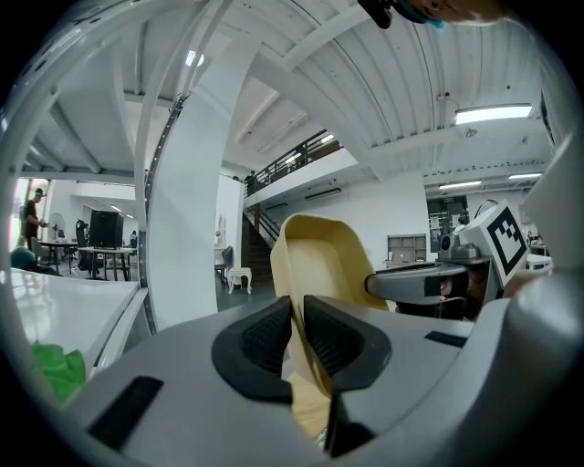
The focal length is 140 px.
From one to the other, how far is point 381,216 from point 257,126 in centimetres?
546.7

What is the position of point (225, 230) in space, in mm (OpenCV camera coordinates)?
(-1439, -4, 2827)

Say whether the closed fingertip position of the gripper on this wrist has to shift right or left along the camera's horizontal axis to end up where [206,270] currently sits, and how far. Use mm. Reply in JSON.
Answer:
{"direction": "left", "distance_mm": 307}

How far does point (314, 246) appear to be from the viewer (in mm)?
177

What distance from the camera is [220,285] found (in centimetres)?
240.4

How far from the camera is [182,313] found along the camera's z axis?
0.349 metres

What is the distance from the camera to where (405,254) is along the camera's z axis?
2.535 metres

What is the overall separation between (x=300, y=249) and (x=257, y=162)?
7.130 m

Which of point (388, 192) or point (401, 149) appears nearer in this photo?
point (401, 149)

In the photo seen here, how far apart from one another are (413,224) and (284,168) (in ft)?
12.736

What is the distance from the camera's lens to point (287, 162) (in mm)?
4058

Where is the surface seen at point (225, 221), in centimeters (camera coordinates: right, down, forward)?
(-145.6, -20.5, 285.8)

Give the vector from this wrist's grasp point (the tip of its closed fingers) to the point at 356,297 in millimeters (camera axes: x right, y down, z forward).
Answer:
(75, 34, 48)

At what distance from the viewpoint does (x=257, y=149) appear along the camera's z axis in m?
6.095

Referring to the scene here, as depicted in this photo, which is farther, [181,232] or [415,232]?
[415,232]

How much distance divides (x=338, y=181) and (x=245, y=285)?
3.408 m

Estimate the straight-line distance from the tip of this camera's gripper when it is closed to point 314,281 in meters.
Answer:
0.049

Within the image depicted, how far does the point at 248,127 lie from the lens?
4.520 metres

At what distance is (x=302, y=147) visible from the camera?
3.575 m

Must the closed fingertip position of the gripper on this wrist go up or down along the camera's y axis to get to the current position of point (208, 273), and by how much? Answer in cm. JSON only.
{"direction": "down", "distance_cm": 9.8}

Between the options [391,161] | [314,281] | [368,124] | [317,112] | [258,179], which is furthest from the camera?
[258,179]

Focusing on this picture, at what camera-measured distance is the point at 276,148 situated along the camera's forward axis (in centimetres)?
586.8

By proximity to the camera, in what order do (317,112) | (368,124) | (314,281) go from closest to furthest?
(314,281) < (317,112) < (368,124)

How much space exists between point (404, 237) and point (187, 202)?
11.851 feet

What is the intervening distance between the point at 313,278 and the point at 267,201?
15.406ft

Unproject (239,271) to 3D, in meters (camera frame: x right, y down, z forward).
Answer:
(-0.889, 0.694, 2.199)
